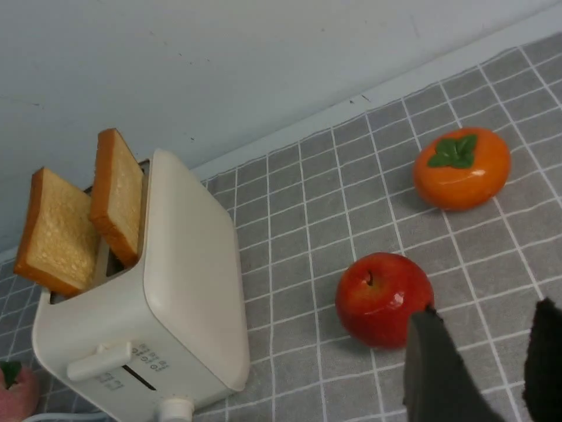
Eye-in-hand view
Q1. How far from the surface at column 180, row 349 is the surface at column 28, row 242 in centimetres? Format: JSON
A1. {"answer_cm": 14.6}

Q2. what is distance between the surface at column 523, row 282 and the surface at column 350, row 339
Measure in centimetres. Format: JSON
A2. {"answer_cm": 15.4}

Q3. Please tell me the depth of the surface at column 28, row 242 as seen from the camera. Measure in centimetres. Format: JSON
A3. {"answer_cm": 41.9}

